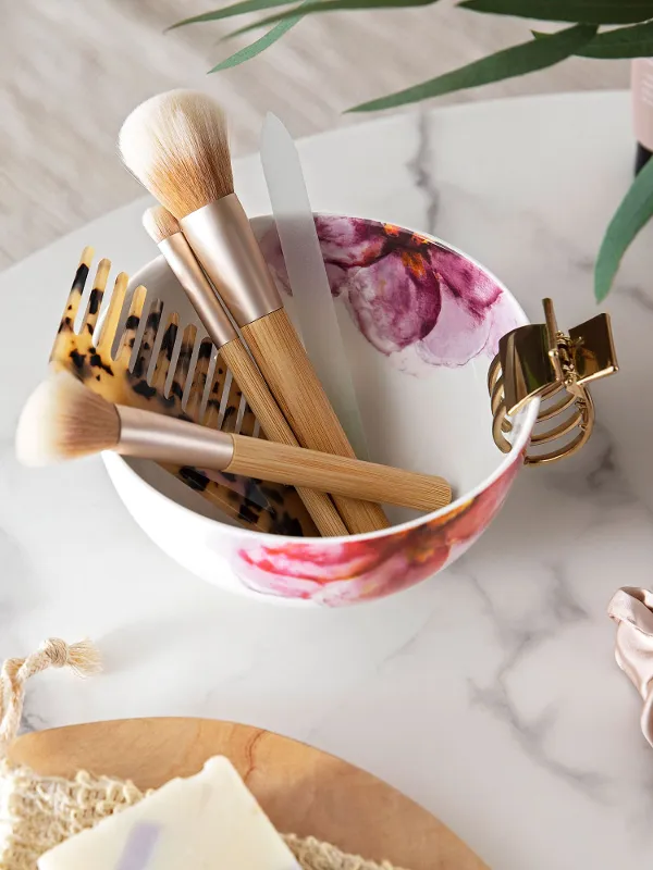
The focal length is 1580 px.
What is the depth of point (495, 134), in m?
0.664
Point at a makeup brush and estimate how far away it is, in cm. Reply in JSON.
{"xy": [234, 260], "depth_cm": 51.4}
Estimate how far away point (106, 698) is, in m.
0.501
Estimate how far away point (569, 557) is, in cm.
53.4
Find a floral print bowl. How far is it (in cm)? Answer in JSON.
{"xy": [403, 414], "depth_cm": 56.2}
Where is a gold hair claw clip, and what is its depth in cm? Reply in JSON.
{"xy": [551, 377], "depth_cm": 48.4}
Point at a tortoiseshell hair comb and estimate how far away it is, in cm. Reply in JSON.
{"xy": [168, 385], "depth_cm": 51.9}
